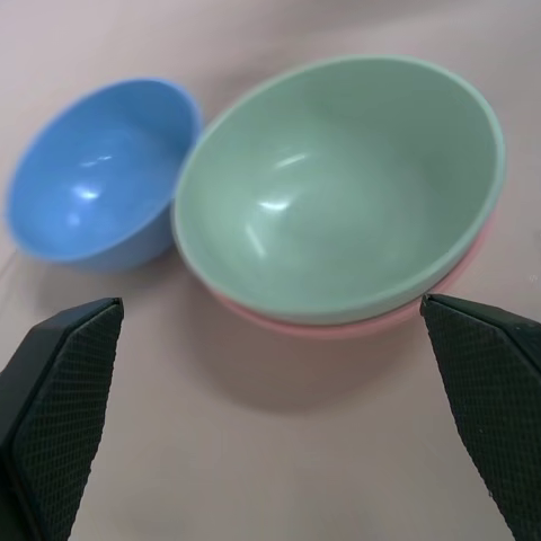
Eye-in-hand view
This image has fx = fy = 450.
Vertical direction of the pink bowl @ column 373, row 326 from the green bowl @ column 346, row 183 in the frame: down
the way the pink bowl @ column 373, row 326 has to move sideways to be horizontally centred in the shot: left.
